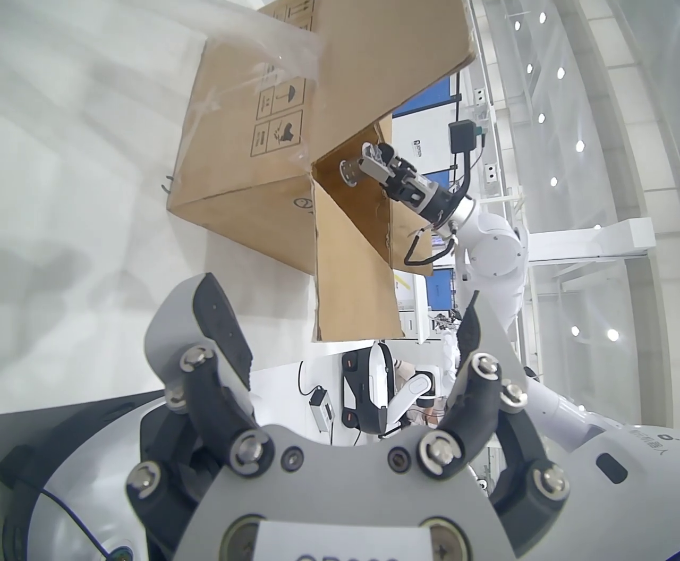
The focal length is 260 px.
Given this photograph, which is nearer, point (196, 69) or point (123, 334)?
point (123, 334)

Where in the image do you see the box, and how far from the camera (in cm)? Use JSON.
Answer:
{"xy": [265, 175], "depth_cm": 20.0}

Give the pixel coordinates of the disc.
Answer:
[348, 173]

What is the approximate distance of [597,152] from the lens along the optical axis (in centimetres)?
397.9

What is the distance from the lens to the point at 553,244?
458.4 centimetres

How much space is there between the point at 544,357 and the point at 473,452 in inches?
286.01

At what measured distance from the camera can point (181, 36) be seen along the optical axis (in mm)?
262

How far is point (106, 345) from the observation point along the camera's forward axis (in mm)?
193

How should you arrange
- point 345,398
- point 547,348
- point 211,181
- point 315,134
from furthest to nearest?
1. point 547,348
2. point 345,398
3. point 211,181
4. point 315,134

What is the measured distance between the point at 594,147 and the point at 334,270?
20.295ft

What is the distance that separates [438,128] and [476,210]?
347.8 centimetres

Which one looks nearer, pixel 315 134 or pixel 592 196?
pixel 315 134

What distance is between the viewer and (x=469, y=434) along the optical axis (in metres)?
0.063

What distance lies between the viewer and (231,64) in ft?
0.848

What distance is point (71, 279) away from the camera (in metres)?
0.175

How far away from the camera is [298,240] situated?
0.312m

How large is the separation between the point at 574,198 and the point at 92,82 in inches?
254.99

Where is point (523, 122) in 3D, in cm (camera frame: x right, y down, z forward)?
(385.6, -345.8, 530.1)

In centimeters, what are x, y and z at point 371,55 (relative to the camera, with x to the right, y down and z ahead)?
(1.6, -14.8, 16.0)
